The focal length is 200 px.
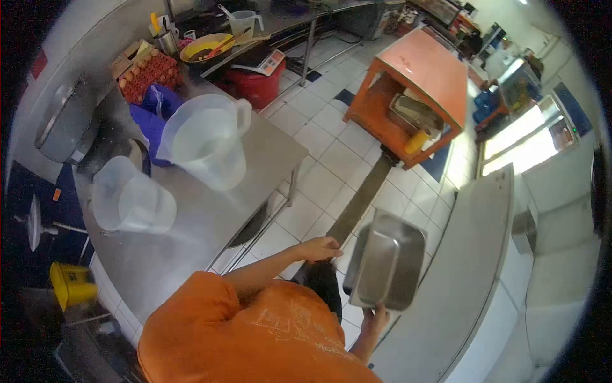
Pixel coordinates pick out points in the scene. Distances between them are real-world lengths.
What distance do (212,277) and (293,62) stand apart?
2.25 metres

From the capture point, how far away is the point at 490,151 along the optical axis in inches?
74.28

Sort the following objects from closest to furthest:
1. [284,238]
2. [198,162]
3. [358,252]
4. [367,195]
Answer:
[198,162], [358,252], [284,238], [367,195]

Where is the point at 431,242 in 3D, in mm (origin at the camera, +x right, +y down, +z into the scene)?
(1170, 488, 1534)

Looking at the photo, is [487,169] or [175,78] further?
[487,169]

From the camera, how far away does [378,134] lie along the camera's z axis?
1651mm

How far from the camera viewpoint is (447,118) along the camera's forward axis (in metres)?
1.03

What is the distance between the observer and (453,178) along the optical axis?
72.09 inches

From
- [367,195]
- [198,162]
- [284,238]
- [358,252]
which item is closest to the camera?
[198,162]

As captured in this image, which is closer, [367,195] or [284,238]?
[284,238]

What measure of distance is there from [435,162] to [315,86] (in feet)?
4.99

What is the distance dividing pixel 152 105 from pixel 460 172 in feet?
9.20

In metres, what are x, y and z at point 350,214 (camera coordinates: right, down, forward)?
(0.343, 0.190, 1.528)

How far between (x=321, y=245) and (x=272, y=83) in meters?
1.36

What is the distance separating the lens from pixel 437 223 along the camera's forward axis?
157.3 cm

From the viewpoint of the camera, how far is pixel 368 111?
161.5 cm

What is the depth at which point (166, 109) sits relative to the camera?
52.0cm

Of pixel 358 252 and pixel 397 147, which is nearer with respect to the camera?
pixel 358 252

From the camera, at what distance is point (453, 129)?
1064 millimetres

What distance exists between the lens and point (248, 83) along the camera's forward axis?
49.14 inches

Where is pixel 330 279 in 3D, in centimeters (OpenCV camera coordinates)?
(16.4, 61.3, 125.1)

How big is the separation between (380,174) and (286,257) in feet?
4.87

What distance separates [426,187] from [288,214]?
1.34 meters
